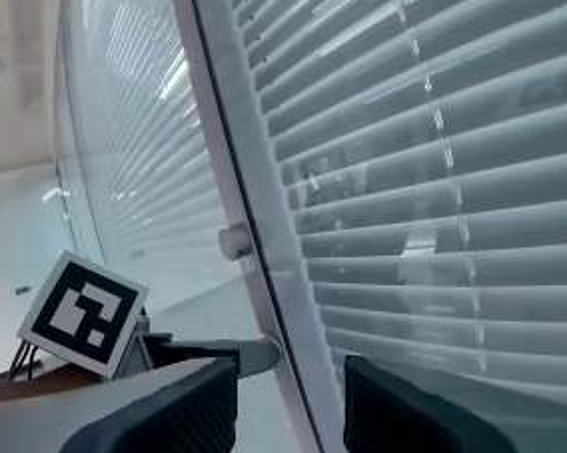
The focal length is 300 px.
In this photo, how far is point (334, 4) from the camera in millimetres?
173

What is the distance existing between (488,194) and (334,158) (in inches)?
4.40

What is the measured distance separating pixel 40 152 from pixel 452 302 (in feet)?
15.512

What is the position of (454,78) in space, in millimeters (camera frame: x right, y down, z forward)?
(94, -80, 141)

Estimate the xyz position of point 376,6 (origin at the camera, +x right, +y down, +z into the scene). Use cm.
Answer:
(5.7, -13.4, 15.4)

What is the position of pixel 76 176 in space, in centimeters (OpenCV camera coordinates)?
(-101.9, -23.5, 131.1)

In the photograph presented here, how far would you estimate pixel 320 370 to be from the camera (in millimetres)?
281

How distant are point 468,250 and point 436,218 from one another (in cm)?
2.8

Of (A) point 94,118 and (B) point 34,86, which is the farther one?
(B) point 34,86

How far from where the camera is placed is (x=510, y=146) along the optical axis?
0.131 metres

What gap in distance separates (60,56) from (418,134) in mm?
1788

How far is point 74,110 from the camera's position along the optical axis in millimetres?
1032

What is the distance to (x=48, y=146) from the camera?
3.423m

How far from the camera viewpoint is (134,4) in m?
0.393

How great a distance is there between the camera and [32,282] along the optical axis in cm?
308.1

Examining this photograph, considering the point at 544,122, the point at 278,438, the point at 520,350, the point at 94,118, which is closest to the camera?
the point at 544,122

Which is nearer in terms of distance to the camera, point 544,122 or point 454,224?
point 544,122

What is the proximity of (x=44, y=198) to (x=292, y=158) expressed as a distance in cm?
436.6

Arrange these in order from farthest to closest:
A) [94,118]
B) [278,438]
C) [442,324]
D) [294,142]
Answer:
[94,118] > [278,438] > [294,142] > [442,324]

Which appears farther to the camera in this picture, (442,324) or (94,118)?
(94,118)

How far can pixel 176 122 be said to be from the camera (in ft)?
1.267

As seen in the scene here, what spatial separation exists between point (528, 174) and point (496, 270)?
0.060 metres

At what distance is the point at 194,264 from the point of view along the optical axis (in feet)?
1.483
